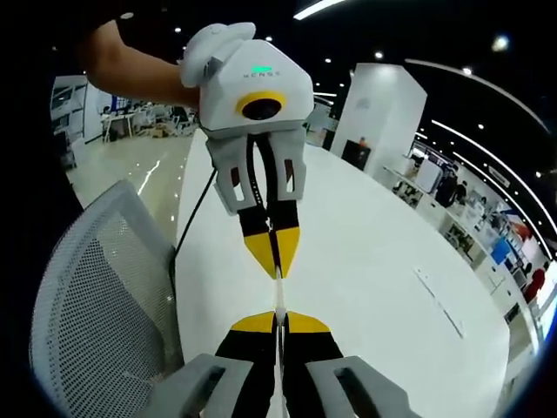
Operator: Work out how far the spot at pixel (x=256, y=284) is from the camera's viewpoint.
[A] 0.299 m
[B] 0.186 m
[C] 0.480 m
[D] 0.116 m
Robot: A
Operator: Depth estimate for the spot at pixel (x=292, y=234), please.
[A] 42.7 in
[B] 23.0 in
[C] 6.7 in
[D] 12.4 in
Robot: C
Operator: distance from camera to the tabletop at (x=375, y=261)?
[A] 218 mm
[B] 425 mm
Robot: B
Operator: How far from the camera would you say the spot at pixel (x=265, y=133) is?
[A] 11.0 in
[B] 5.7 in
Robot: B
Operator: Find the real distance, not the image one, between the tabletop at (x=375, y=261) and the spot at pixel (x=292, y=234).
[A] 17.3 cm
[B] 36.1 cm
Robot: B
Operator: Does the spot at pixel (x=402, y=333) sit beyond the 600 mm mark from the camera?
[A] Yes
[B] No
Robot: B
